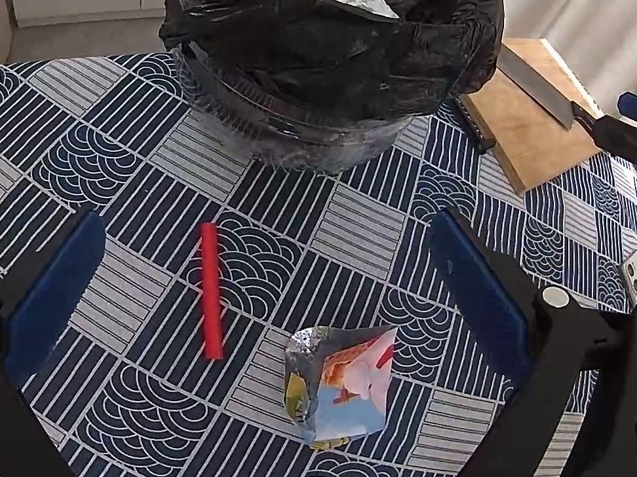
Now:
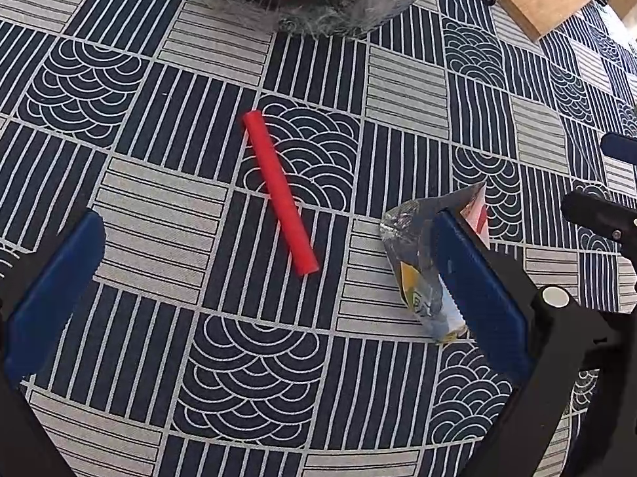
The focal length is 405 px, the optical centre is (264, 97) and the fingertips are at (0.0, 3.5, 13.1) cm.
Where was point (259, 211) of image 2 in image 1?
[191, 301]
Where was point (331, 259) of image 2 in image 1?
[238, 354]
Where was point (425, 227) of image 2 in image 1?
[321, 351]
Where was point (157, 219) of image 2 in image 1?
[111, 284]
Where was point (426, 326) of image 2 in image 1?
[300, 431]
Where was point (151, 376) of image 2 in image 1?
[71, 392]
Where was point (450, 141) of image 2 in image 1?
[386, 282]
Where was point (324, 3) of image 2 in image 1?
[295, 143]
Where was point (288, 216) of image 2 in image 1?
[211, 312]
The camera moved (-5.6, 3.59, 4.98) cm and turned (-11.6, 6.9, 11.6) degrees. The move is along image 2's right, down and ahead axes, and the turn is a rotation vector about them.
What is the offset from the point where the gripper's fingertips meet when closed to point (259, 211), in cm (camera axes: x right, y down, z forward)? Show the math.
Match in image 1: (191, 301)
Lens distortion: noticeable, but triangulation still works here
With the camera's turn undone = (191, 301) rotated by (11.6, -6.9, -11.6) degrees = (180, 225)
Shift in x = 180 - 259 = -79 px
Pixels from centre = 180 - 264 = -84 px
Depth = (focal length * move right - pixels from centre * move ahead) / shift = (405 * (-5.6) - (-84) * 4.98) / (-79) = (-2268 - (-418.32)) / (-79) = -1849.68 / (-79) = 23.4 cm
Right of the camera = (x - centre x) * depth / focal length = (259 - 264) * 23.4 / 405 = -0.3 cm
Down from the camera = (y - centre y) * depth / focal length = (211 - 97) * 23.4 / 405 = 6.6 cm
Offset = (right, down, depth) - fingertips = (-0.3, 6.6, 23.4) - (0.0, 3.5, 13.1) = (-0.3, 3.1, 10.3) cm
Would closing now pinch that exact spot? no
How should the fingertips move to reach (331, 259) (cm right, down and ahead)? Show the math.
Match in image 1: (238, 354)
Lens distortion: noticeable, but triangulation still works here
With the camera's turn undone = (238, 354) rotated by (11.6, -6.9, -11.6) degrees = (234, 257)
Shift in x = 234 - 331 = -97 px
Pixels from centre = 234 - 264 = -30 px
Depth = (focal length * move right - pixels from centre * move ahead) / shift = (405 * (-5.6) - (-30) * 4.98) / (-97) = (-2268 - (-149.4)) / (-97) = -2118.6 / (-97) = 21.8 cm
Right of the camera ~ 3.9 cm
Down from the camera ~ 9.4 cm
Offset = (right, down, depth) - fingertips = (3.9, 9.4, 21.8) - (0.0, 3.5, 13.1) = (3.9, 5.9, 8.7) cm
Would closing now pinch that exact spot? no
